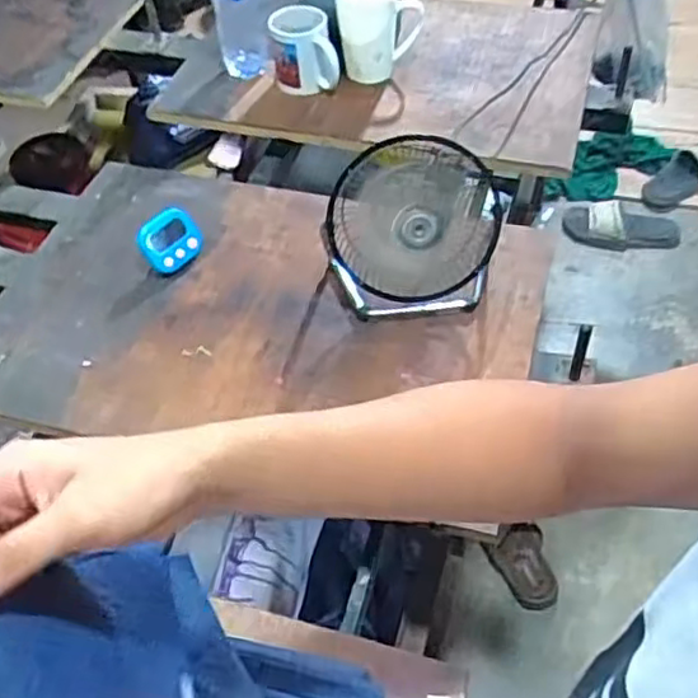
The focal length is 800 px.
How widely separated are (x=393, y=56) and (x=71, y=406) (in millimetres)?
699

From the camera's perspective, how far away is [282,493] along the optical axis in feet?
1.428

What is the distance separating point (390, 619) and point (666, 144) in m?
1.802

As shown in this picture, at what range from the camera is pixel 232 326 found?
0.902 metres

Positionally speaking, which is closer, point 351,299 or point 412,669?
point 412,669

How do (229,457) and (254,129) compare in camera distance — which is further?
(254,129)

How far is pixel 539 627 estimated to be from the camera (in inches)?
61.85

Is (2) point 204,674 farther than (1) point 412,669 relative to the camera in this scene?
No

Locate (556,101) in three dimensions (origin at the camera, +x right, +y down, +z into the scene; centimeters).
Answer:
(30.8, -36.9, 116.8)

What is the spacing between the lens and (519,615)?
158.3 cm

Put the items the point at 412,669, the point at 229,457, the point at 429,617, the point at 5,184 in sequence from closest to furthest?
the point at 229,457, the point at 412,669, the point at 5,184, the point at 429,617

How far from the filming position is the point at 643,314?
212.0 cm

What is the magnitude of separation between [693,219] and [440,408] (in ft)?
7.113

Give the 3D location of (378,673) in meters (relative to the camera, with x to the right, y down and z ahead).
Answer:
(0.023, 0.257, 0.646)

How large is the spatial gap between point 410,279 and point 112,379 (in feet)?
1.100

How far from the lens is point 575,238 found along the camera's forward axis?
2.264 meters

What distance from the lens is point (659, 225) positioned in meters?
2.321

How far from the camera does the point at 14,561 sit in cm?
35.7

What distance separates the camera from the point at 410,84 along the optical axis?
1.197 metres

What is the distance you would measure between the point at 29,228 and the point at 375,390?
0.506m

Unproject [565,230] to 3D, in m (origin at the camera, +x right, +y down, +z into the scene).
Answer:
(0.626, -0.342, 2.289)

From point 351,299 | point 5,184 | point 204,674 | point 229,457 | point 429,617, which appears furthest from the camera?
point 429,617

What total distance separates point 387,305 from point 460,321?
8.7 centimetres
